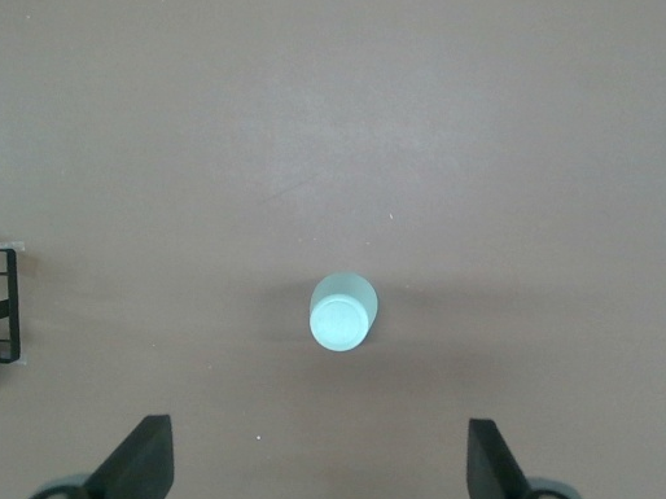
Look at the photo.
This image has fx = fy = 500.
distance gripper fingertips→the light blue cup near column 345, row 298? roughly 0.318 m
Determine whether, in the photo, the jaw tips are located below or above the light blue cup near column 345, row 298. below
